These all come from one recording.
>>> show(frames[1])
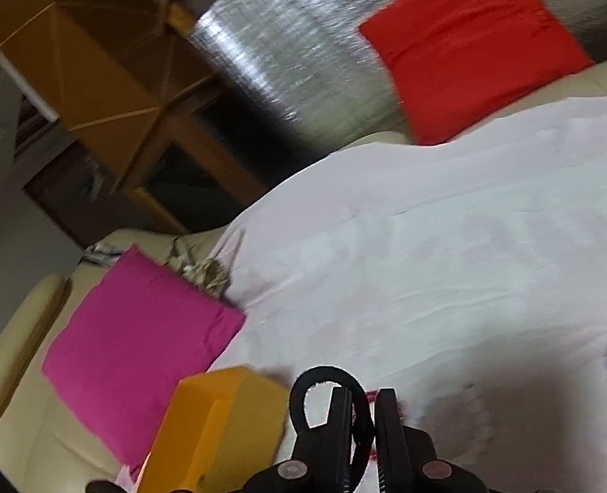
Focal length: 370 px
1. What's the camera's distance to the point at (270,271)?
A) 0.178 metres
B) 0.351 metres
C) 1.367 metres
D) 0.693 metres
D
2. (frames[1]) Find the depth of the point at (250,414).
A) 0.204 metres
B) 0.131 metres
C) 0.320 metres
C
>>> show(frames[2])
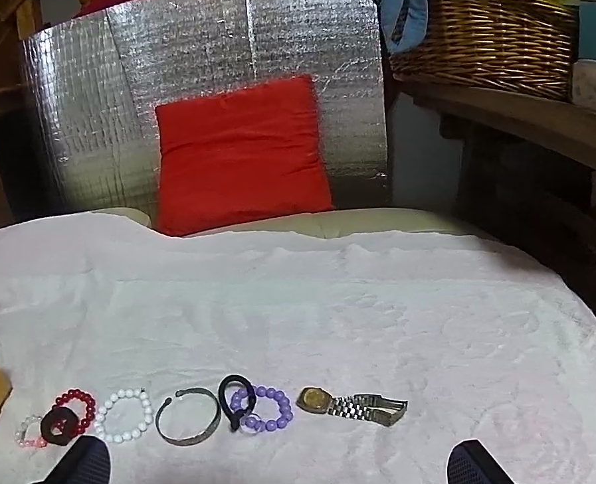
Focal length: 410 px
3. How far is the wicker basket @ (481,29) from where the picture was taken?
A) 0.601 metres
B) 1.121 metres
A
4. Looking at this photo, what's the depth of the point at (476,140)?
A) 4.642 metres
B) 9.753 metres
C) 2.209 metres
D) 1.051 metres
D
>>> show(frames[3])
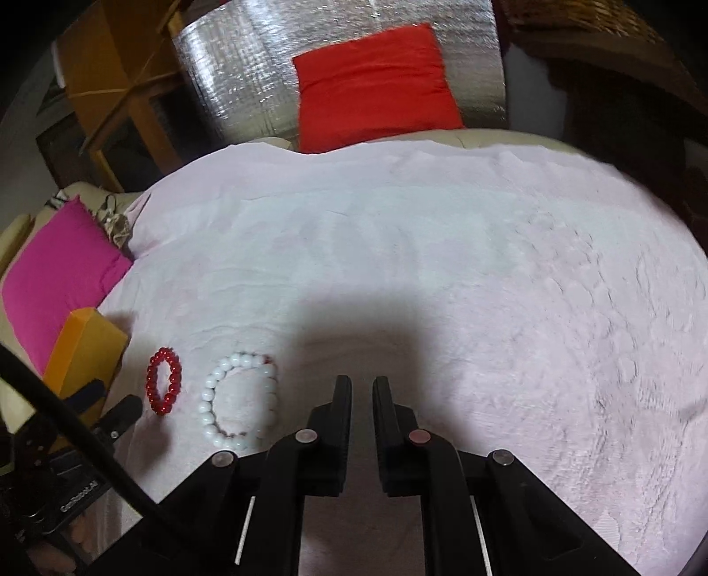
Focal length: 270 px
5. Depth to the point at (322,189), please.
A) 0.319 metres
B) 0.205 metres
A
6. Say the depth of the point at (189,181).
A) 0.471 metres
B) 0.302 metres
A
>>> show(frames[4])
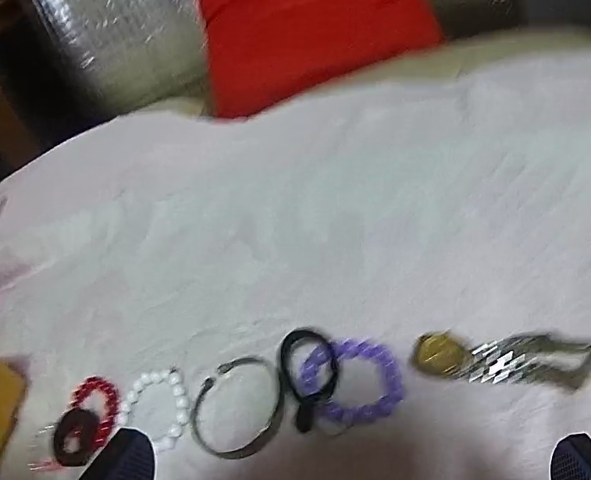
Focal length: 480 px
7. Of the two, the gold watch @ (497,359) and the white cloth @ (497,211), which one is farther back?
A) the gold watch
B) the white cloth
B
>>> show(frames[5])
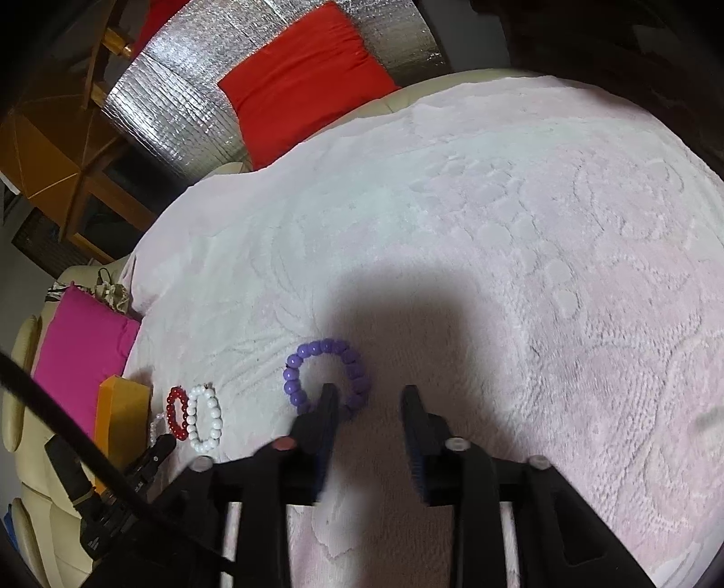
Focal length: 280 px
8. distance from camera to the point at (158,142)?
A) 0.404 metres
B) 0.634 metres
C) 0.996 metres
B
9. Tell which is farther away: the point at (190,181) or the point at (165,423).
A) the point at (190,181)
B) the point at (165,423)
A
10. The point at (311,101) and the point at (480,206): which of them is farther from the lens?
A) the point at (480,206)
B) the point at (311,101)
B
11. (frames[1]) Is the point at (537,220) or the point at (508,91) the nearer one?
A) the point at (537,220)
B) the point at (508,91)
A
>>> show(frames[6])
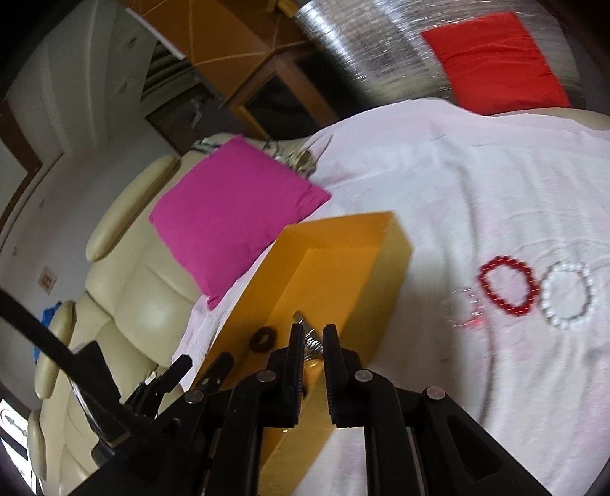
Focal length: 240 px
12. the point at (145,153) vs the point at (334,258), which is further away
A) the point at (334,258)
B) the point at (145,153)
B
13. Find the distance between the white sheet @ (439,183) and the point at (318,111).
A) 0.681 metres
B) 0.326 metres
A
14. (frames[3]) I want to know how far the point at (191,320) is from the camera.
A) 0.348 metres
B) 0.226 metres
B
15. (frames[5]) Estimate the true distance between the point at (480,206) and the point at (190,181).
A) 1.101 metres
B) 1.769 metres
A
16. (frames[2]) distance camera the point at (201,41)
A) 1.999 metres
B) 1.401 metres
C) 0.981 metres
C
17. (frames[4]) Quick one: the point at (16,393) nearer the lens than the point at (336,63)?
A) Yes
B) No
A
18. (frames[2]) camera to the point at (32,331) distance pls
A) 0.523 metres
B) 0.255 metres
A
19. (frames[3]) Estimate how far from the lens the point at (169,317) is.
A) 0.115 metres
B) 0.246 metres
B
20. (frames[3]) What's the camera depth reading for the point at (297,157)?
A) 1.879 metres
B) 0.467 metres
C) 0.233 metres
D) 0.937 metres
B
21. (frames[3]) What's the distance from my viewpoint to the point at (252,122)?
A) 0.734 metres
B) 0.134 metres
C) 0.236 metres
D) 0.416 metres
A
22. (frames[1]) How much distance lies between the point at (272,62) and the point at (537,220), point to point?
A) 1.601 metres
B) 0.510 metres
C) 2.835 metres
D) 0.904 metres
D
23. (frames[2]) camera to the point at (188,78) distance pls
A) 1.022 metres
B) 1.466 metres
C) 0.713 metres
A
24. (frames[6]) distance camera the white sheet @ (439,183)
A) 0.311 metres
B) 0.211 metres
A
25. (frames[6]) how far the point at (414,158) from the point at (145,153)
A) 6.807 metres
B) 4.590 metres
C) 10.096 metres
B
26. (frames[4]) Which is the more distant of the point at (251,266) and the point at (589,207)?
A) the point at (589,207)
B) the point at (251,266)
B
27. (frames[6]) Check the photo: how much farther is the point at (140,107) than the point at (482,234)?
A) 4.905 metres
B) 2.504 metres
B
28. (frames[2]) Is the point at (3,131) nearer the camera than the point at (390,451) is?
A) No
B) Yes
A
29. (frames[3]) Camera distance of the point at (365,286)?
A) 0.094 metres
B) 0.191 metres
B
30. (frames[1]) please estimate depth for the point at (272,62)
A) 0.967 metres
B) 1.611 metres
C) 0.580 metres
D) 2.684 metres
A
